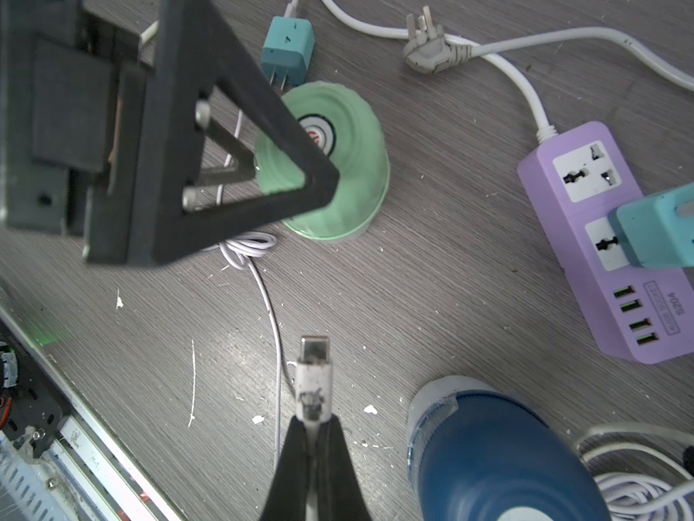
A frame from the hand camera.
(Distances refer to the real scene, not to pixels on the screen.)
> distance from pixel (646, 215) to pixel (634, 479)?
16.6 cm.
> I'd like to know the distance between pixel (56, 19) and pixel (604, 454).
36.3 cm.
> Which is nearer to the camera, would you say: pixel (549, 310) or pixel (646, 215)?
Pixel (646, 215).
